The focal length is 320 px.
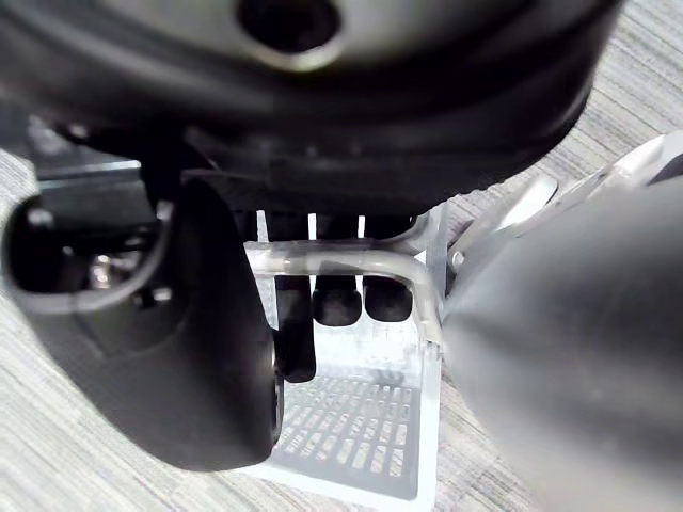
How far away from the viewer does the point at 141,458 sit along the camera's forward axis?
0.873 m

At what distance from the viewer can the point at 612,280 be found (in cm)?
9.9

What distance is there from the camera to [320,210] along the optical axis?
72 millimetres

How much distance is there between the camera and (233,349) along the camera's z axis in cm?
6.2

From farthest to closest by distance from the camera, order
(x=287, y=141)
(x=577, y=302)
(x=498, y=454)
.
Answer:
(x=498, y=454) → (x=577, y=302) → (x=287, y=141)

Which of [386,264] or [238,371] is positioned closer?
[238,371]

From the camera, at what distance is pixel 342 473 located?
255mm

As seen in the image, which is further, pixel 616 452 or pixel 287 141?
pixel 616 452

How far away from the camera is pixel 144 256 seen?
4.6cm

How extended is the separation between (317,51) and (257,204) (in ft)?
0.116

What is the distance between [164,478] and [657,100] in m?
1.358

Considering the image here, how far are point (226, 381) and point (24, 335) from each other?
1.295m

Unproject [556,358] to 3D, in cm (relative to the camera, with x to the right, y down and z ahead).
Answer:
(6.9, 3.3, 10.6)

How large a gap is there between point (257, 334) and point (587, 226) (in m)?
0.121

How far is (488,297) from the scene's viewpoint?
0.149 meters

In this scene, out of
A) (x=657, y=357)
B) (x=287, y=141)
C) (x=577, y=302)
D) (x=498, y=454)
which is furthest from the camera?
(x=498, y=454)

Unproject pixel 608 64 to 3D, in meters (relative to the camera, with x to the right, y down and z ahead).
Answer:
(0.438, -0.329, 0.532)

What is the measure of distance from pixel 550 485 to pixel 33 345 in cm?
130.2

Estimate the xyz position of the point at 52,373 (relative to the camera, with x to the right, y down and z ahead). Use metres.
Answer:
(-0.859, 0.332, 0.924)

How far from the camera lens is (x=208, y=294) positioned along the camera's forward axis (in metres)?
0.054

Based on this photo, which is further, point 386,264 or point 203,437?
point 386,264

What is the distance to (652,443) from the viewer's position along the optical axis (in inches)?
2.94

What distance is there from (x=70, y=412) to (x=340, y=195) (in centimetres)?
126.5
